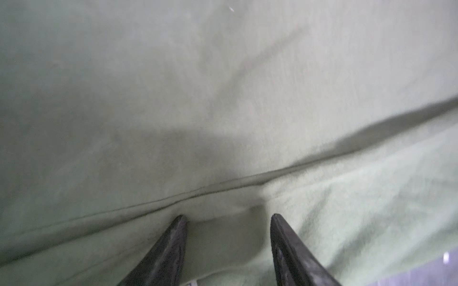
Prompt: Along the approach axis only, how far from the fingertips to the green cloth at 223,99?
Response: 4 cm from the fingertips.

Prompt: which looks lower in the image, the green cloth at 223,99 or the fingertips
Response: The fingertips are lower in the image.

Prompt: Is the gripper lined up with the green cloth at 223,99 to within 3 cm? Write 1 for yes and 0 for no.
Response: 0

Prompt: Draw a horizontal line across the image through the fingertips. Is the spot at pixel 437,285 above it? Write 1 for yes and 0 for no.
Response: 0.

